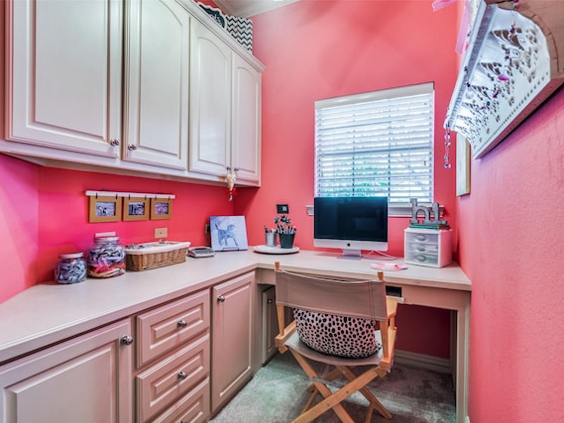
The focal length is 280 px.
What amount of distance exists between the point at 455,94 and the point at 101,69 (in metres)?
1.52

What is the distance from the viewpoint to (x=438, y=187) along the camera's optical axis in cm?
213

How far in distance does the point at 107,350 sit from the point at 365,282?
100cm

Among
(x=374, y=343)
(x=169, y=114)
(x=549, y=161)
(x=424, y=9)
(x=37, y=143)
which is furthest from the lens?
(x=424, y=9)

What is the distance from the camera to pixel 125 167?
144cm

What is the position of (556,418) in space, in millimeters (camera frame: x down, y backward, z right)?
(378, -533, 500)

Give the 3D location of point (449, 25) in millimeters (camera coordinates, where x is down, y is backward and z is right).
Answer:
(-1342, -2072, 1201)

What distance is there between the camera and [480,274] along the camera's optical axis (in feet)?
4.12

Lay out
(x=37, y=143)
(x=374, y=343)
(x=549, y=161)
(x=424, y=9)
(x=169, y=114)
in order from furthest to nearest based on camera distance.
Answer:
(x=424, y=9) > (x=169, y=114) > (x=374, y=343) > (x=37, y=143) > (x=549, y=161)

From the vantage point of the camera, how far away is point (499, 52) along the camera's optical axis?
66cm

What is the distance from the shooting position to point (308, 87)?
2538 mm

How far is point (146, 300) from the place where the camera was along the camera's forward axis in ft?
3.66

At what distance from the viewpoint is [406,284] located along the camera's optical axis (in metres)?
1.60

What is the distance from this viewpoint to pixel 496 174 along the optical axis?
101 cm

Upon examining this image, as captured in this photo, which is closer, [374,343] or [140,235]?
[374,343]

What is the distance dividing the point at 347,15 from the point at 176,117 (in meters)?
1.72

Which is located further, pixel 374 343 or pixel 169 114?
pixel 169 114

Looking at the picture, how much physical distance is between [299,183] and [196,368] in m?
1.68

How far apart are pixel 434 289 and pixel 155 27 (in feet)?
6.98

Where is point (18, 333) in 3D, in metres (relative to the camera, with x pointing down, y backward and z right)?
(0.35, -0.79, -0.77)

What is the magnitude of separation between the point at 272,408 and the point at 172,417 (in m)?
0.63

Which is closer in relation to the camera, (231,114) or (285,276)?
(285,276)

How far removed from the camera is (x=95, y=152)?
1278mm
